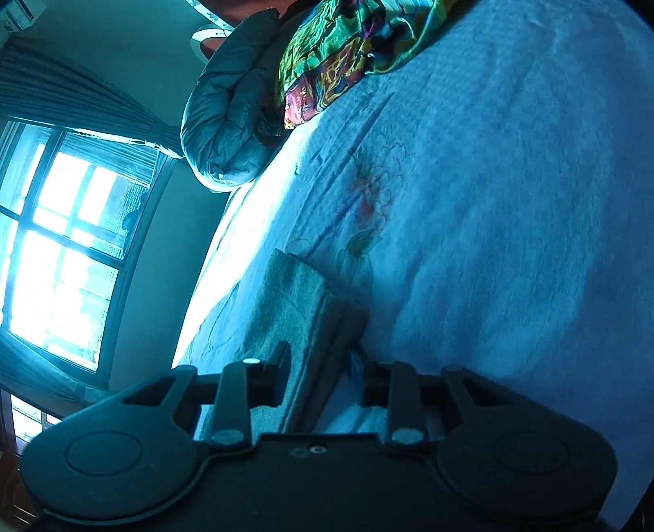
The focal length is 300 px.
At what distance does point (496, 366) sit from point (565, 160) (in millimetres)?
82

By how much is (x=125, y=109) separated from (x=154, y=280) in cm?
106.2

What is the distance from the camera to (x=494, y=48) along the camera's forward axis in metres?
0.123

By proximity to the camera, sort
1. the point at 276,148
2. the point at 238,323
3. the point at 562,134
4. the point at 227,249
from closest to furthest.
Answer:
1. the point at 562,134
2. the point at 238,323
3. the point at 276,148
4. the point at 227,249

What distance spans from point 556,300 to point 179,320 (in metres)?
1.889

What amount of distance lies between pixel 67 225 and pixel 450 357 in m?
2.951

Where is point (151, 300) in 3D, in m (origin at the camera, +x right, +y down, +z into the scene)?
(-1.022, 0.129, 1.643)

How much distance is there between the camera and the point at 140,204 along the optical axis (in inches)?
71.16

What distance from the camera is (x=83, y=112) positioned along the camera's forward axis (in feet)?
3.932

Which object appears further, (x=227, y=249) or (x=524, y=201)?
(x=227, y=249)

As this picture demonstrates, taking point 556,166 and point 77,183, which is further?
point 77,183

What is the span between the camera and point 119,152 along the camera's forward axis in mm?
2056

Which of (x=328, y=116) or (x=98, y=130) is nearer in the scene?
(x=328, y=116)

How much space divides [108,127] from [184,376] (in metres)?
1.930

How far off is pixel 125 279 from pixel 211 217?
0.672 metres

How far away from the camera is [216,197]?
172.0cm

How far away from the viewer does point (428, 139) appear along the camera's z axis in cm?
16.4

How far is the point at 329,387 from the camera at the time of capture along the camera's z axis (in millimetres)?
143

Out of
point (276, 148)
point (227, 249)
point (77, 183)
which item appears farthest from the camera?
point (77, 183)

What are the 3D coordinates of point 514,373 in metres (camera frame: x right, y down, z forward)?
(0.063, 0.031, 0.081)

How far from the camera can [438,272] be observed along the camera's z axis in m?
0.126

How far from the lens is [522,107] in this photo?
0.335 ft

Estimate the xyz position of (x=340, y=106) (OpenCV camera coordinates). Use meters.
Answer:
(0.027, -0.232, 0.363)
